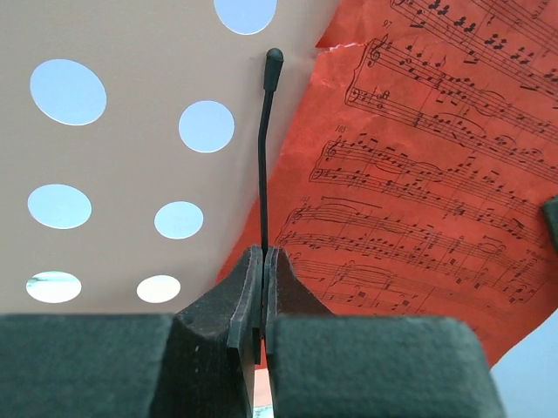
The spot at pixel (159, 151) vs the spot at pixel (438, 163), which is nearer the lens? The spot at pixel (159, 151)
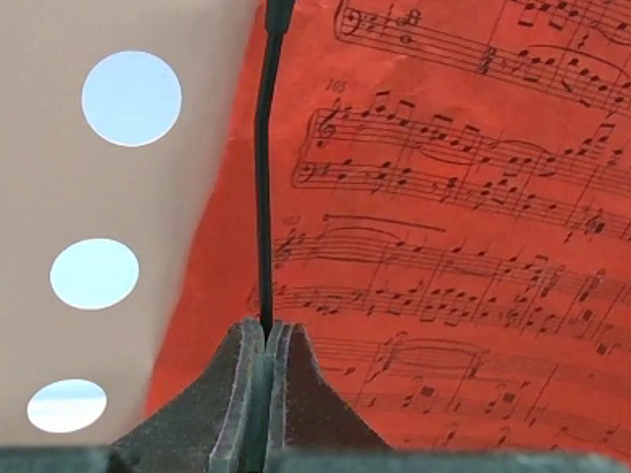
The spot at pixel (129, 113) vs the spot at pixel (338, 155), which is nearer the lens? The spot at pixel (129, 113)
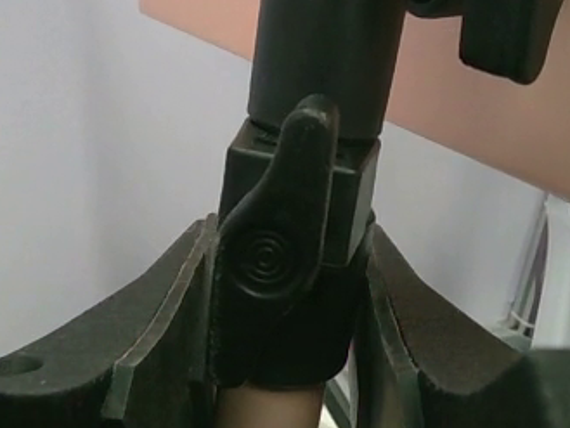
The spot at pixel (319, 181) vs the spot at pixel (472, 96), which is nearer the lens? The spot at pixel (319, 181)
